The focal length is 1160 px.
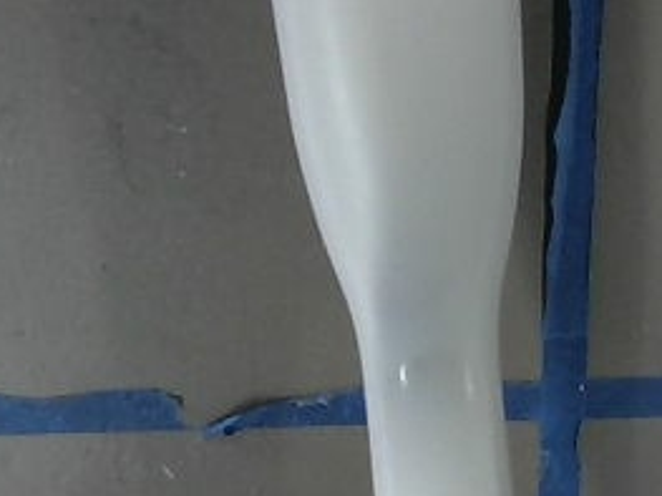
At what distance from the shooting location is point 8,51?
0.760 feet

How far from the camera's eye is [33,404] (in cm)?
25.6

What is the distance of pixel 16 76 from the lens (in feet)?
0.766

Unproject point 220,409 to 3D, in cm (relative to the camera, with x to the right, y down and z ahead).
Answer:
(-2.4, 3.5, 25.6)

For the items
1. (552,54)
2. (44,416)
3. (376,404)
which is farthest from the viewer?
(44,416)

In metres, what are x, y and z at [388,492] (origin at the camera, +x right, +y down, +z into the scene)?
(0.010, 0.040, 0.192)

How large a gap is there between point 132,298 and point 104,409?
0.027 metres

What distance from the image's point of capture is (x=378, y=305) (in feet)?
0.617

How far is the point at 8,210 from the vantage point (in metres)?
0.242

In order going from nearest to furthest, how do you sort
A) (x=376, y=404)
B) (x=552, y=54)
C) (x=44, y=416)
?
(x=376, y=404) → (x=552, y=54) → (x=44, y=416)

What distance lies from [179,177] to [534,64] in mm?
75

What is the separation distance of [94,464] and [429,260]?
0.366 feet

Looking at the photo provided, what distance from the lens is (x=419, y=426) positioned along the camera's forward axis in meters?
0.188

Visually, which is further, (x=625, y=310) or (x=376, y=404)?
(x=625, y=310)

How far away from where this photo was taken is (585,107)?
0.761 feet

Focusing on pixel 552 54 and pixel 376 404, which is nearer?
pixel 376 404

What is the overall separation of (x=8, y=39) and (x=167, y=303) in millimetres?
62

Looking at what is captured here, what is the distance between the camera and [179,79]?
233 millimetres

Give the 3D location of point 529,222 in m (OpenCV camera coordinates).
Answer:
(0.041, -0.005, 0.240)

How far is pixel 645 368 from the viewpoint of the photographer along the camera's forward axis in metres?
0.251

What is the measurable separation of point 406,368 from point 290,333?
0.214 feet

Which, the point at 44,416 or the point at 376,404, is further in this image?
the point at 44,416

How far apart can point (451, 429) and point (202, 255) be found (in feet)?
0.261
